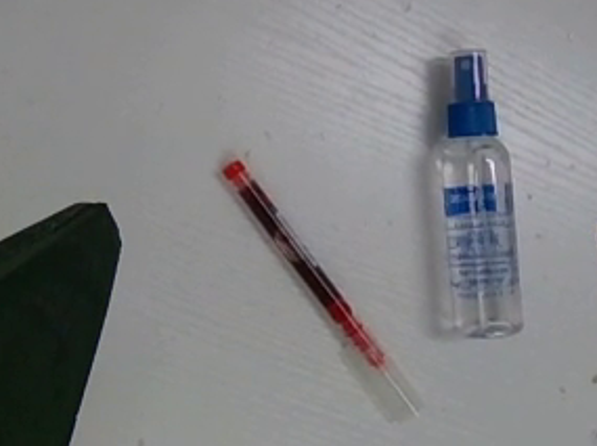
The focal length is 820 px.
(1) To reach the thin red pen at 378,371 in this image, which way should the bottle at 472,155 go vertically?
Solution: down
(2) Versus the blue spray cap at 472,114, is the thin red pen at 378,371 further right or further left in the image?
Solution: left
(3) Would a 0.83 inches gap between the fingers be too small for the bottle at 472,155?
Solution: yes
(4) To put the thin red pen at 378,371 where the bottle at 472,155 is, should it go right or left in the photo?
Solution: right
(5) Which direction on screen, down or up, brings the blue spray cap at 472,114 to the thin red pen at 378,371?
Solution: down
